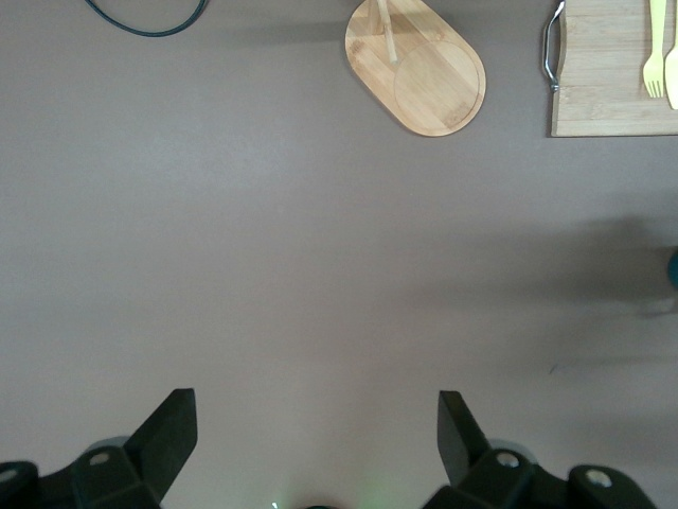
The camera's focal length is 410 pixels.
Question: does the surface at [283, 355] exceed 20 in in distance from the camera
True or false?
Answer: True.

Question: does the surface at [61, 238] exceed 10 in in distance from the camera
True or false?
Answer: True.

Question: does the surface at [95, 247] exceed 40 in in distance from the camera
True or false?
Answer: False.

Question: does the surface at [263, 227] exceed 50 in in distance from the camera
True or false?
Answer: False.

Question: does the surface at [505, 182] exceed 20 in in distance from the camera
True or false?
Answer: True.

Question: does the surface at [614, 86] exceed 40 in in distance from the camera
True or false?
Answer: False.

